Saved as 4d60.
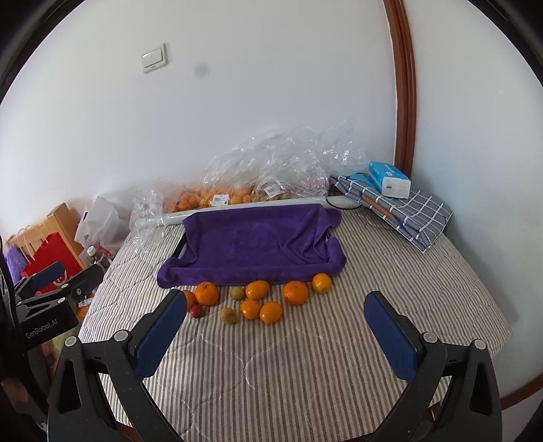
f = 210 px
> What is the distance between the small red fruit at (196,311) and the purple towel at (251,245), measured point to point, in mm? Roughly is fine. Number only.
194
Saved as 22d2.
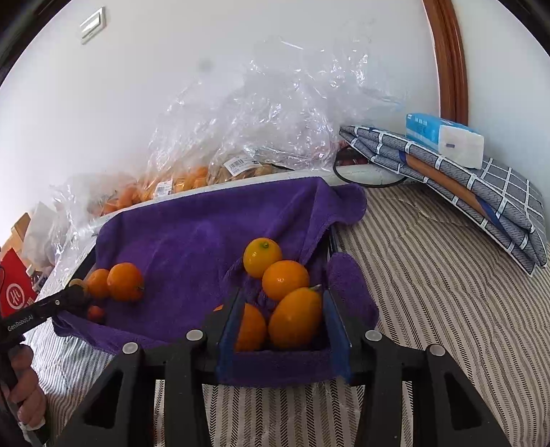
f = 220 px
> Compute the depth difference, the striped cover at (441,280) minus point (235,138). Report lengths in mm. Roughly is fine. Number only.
-207
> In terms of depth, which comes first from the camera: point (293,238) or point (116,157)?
point (293,238)
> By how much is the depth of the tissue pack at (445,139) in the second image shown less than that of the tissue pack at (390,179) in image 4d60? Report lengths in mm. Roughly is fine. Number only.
259
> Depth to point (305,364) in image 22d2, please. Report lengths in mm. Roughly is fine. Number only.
96
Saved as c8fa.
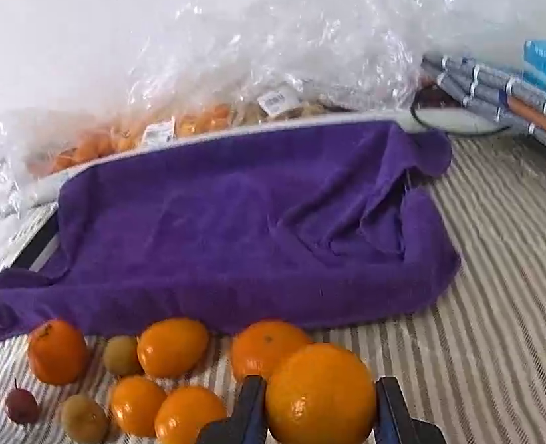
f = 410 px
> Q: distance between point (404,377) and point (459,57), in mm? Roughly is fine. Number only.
331
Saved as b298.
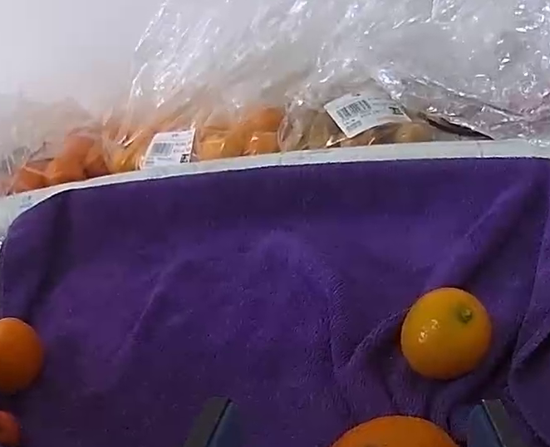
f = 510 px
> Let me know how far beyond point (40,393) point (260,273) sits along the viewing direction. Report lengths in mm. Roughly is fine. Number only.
41
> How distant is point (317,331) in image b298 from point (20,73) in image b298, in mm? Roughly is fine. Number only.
493
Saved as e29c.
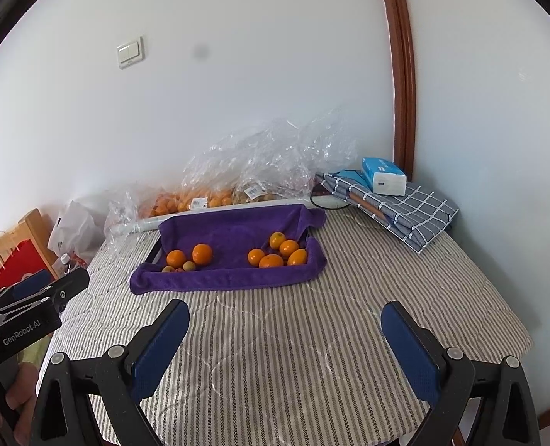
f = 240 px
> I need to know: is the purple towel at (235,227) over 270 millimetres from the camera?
yep
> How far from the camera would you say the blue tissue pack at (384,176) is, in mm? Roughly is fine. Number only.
523
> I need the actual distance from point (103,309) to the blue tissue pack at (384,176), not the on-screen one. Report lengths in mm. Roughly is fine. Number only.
695
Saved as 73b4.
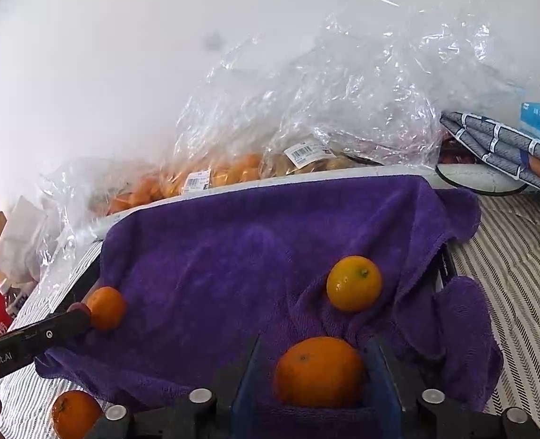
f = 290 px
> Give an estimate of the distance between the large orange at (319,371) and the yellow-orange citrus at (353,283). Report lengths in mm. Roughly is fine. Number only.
61
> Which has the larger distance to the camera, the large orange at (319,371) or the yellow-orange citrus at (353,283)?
yellow-orange citrus
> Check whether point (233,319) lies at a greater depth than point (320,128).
nope
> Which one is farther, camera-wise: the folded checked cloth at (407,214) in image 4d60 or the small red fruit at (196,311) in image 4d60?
folded checked cloth
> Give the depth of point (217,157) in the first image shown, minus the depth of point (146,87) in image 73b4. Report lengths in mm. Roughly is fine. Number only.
152
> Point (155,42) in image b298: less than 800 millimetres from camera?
yep
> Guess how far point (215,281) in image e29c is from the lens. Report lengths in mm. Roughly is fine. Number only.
385
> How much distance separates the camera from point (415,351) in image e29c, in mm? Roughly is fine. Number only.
71
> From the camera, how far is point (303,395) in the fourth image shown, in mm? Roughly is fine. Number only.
187
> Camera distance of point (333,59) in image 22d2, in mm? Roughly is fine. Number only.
206
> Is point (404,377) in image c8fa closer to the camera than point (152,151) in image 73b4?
yep
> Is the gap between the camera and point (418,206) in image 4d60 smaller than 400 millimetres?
nope
